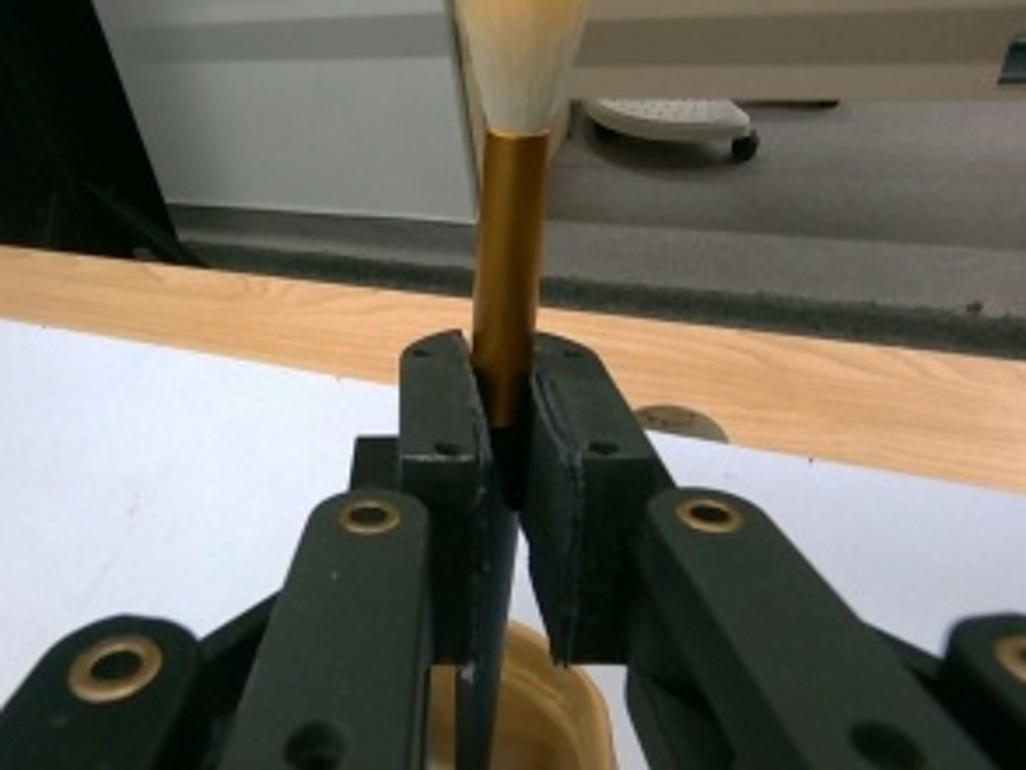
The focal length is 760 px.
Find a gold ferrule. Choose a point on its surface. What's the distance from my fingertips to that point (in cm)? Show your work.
Where the fingertips would meet: pixel (485, 394), depth ~ 11.2 cm
Gold ferrule: pixel (513, 201), depth ~ 8.9 cm
Ahead = object depth - fingertip depth = 8.9 - 11.2 = -2.3 cm
Right of the fingertips ~ 0.1 cm
Down from the fingertips ~ -2.4 cm
Straight-line distance = sqrt(ahead**2 + right**2 + down**2) = sqrt((-2.3)**2 + 0.1**2 + (-2.4)**2) = 3.3 cm
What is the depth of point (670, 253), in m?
1.493
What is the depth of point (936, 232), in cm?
140.6
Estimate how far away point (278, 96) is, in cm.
151.1
